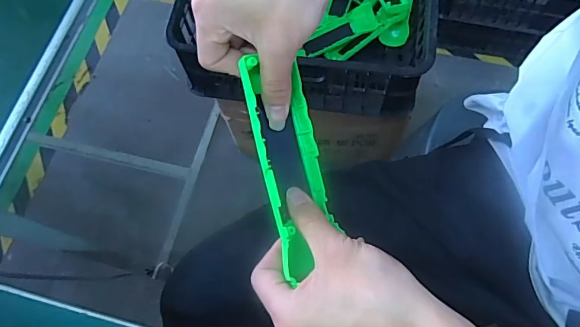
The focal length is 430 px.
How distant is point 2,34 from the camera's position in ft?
1.407

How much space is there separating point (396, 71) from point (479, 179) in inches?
9.99

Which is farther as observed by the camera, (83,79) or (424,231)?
(83,79)

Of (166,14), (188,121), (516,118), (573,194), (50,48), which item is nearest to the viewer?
(573,194)

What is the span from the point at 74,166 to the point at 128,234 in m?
0.277

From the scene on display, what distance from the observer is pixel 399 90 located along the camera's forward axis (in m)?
0.673

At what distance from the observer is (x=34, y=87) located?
39.5 centimetres

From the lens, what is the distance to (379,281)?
9.55 inches

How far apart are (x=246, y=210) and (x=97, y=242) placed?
0.398 meters

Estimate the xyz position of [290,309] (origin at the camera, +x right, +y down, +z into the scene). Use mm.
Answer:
(1, 87, 255)

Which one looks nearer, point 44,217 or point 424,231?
point 424,231

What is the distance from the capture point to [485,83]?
119.9cm

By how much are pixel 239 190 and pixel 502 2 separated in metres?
0.818

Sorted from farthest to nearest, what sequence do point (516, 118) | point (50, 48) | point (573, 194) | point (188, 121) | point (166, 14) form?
1. point (166, 14)
2. point (188, 121)
3. point (50, 48)
4. point (516, 118)
5. point (573, 194)

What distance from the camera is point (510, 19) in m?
1.080

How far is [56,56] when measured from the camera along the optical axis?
16.19 inches

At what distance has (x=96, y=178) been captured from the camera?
45.50 inches

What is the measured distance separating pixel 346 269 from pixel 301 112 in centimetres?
11.6

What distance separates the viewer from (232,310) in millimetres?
359

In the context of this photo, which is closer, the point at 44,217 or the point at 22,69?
the point at 22,69

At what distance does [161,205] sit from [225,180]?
0.174m

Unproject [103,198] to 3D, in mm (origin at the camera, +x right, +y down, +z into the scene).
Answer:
(-502, 93, 1145)

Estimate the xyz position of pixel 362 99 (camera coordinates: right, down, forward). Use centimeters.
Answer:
(12.4, -11.0, 72.7)
